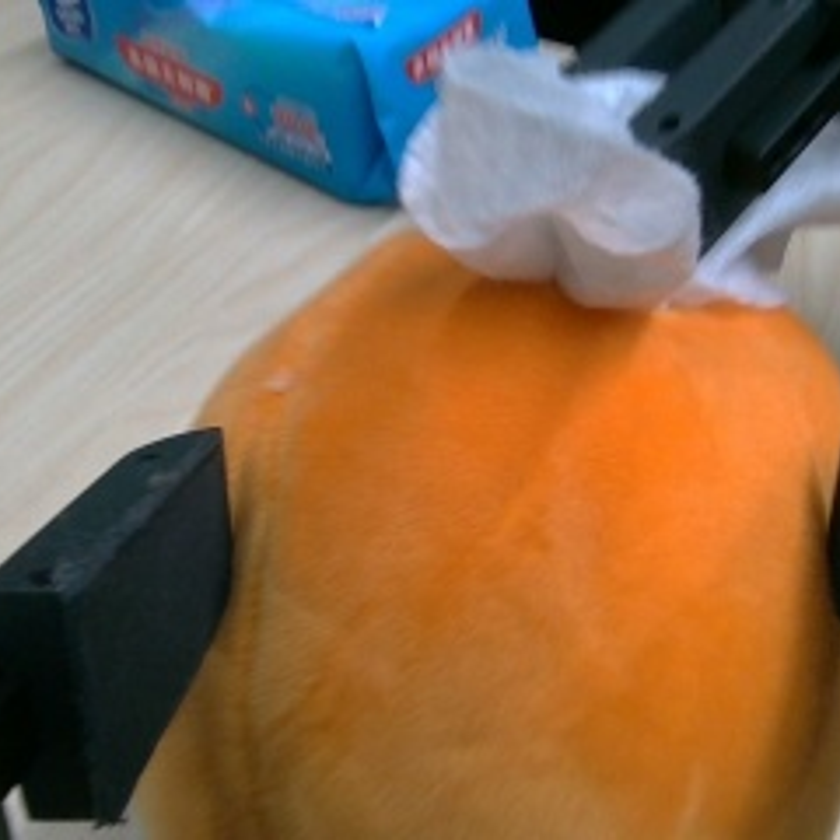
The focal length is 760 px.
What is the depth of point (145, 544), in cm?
7.0
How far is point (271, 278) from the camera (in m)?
0.264
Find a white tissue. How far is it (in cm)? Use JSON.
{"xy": [537, 190], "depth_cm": 8.9}
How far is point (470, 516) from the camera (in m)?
0.097
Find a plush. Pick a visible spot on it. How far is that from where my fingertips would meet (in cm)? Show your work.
Where the fingertips would meet: at (526, 471), depth ~ 11.4 cm
Plush: at (537, 656), depth ~ 9.1 cm
Ahead = object depth - fingertip depth = 9.1 - 11.4 = -2.3 cm
Right of the fingertips ~ -0.1 cm
Down from the fingertips ~ 2.1 cm
Straight-line distance = sqrt(ahead**2 + right**2 + down**2) = sqrt((-2.3)**2 + (-0.1)**2 + 2.1**2) = 3.1 cm
